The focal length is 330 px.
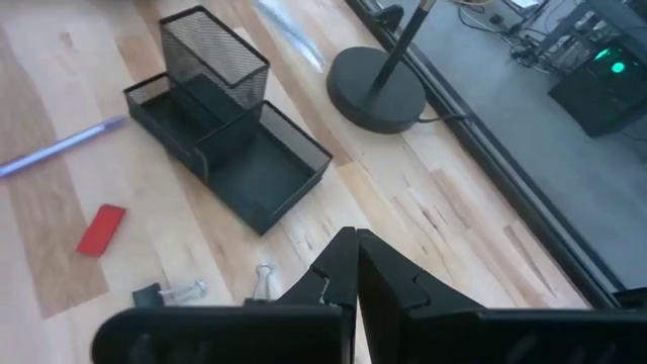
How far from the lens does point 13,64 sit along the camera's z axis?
35.0 centimetres

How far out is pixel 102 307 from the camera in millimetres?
269

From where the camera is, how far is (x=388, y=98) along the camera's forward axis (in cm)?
47.2

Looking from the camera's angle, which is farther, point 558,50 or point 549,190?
point 558,50

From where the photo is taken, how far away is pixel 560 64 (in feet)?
8.291

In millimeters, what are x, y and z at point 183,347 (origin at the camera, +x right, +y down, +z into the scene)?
(-16, 18, 36)

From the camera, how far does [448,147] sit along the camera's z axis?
0.500 metres

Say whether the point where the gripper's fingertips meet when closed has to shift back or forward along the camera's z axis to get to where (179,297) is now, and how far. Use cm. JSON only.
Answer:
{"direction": "forward", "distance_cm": 18.1}

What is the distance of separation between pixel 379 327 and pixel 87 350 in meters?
0.283

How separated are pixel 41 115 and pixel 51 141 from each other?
0.110ft

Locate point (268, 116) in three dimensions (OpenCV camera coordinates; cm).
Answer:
(-6.6, -7.7, 38.1)

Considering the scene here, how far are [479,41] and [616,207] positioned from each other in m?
1.469

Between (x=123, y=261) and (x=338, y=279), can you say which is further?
(x=123, y=261)

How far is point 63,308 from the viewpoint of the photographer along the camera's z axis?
261mm

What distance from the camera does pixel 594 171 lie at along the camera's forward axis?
2.111 metres

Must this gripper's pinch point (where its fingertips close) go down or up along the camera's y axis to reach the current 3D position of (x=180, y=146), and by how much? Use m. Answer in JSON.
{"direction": "up", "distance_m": 0.057}

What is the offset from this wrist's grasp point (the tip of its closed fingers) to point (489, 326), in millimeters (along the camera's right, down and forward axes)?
(7, -3, -74)

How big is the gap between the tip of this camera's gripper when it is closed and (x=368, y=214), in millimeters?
290

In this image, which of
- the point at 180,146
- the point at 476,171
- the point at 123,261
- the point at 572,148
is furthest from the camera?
the point at 572,148

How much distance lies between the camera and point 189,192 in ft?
1.120

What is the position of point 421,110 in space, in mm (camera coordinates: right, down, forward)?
(140, -106, 480)

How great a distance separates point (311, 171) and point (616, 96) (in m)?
2.673

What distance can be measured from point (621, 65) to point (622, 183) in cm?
76.1

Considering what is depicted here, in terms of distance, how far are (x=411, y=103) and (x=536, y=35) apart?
2936mm

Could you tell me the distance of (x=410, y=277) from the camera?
7.0cm

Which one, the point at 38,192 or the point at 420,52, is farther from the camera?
the point at 420,52

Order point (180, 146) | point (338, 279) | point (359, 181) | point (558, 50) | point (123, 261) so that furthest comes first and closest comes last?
point (558, 50)
point (359, 181)
point (180, 146)
point (123, 261)
point (338, 279)
